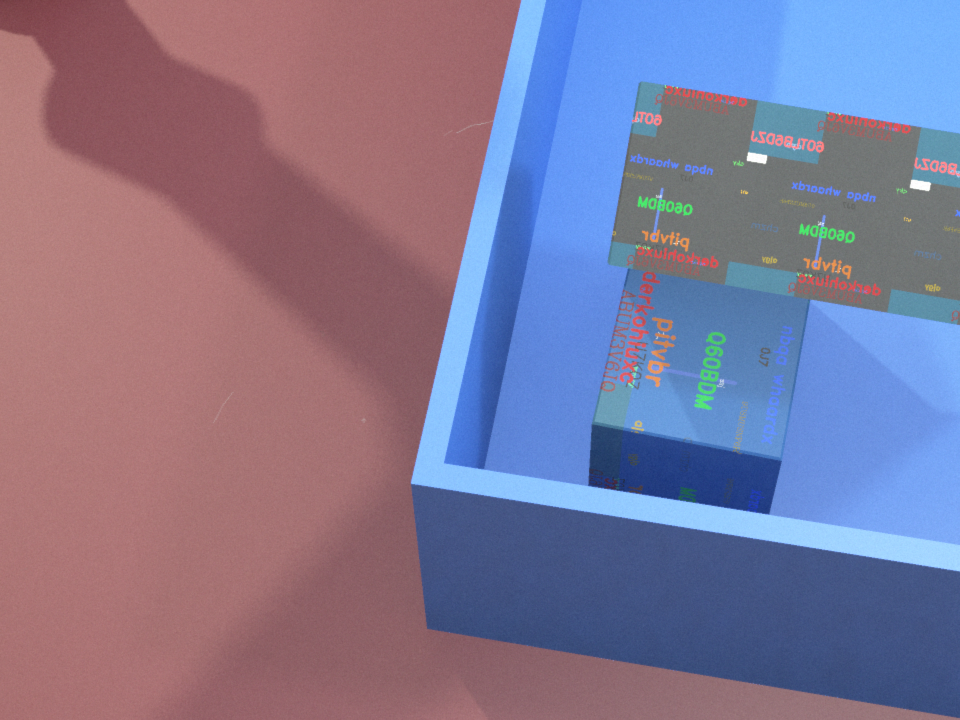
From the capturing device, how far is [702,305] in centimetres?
72.0

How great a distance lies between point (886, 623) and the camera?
2.195ft

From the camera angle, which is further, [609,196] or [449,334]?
[609,196]

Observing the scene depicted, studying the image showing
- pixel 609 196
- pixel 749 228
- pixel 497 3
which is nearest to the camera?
pixel 749 228

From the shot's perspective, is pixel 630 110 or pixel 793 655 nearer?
pixel 793 655

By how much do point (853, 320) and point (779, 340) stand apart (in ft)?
0.35

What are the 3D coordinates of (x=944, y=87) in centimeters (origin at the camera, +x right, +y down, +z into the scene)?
(20.0, -11.7, 86.7)

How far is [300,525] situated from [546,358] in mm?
119

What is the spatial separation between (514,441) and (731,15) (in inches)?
9.18

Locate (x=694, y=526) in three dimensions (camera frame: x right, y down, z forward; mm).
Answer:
(68, 53, 635)

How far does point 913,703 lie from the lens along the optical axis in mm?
723

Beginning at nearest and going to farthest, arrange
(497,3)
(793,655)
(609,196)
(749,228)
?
(749,228), (793,655), (609,196), (497,3)

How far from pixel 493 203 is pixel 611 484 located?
11.4cm

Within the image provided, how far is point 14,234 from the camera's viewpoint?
33.14 inches

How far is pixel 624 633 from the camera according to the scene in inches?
28.25

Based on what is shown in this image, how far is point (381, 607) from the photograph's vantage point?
753 mm

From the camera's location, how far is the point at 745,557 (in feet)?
2.12

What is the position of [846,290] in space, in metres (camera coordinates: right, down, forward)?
(0.119, -0.023, 0.656)

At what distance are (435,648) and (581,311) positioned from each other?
155 millimetres

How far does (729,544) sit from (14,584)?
28.4 cm

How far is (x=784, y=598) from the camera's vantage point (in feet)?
2.19

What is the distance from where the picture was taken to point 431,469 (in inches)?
25.49
